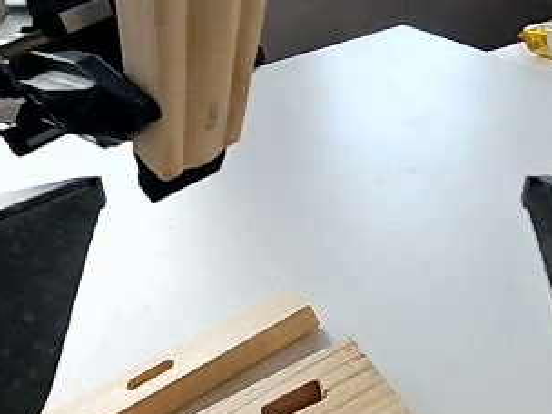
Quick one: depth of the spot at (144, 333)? Around 423 mm
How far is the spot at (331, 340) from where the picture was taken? Around 370 mm
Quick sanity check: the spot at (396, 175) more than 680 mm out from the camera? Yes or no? No
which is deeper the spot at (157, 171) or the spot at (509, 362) The spot at (509, 362)
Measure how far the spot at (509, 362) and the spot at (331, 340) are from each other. Around 112 mm
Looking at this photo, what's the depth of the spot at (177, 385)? Around 348 mm
